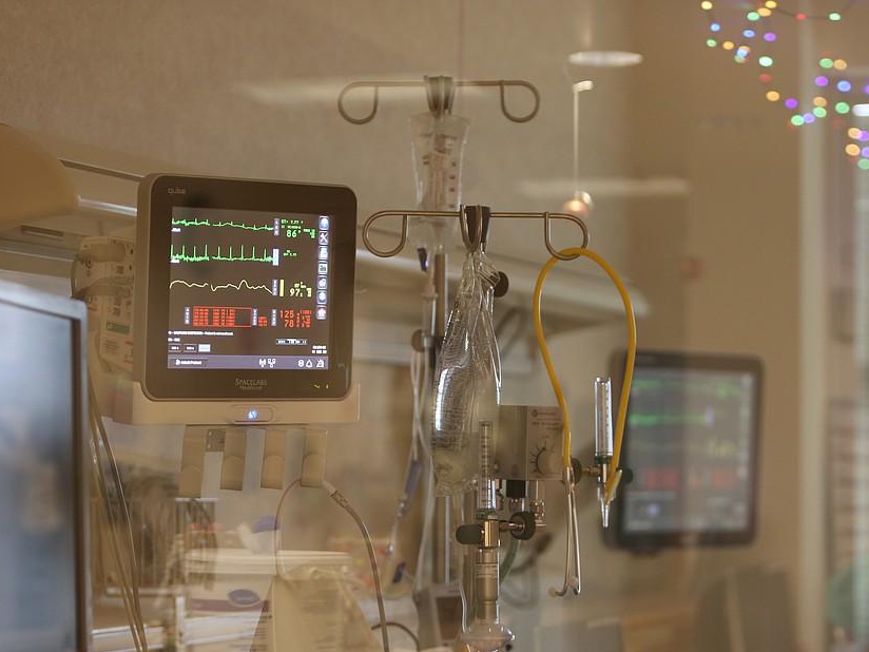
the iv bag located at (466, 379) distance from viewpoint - 1.74 metres
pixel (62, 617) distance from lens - 1.39 metres
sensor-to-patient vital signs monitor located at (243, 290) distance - 1.72 metres
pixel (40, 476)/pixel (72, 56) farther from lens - pixel (72, 56)
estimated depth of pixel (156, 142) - 2.08 metres
